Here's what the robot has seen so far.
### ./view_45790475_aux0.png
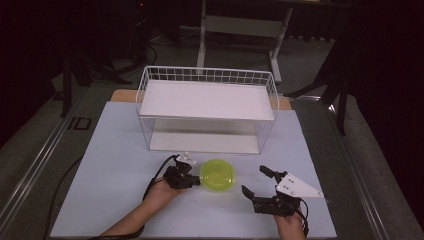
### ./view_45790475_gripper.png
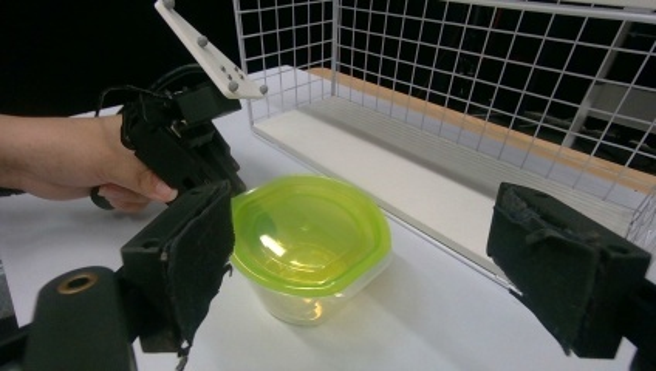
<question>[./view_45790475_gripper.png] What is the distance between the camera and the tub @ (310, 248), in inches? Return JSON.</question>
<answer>{"result_in": 8.3}</answer>
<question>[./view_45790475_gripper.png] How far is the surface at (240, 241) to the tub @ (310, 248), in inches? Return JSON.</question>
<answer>{"result_in": 1.7}</answer>
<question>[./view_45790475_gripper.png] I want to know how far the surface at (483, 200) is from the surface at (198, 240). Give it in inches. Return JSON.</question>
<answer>{"result_in": 12.0}</answer>
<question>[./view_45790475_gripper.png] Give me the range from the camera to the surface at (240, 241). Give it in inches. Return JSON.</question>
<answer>{"result_in": 8.2}</answer>
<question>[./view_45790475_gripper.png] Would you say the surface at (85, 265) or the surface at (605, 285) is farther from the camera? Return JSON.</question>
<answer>{"result": "surface at (85, 265)"}</answer>
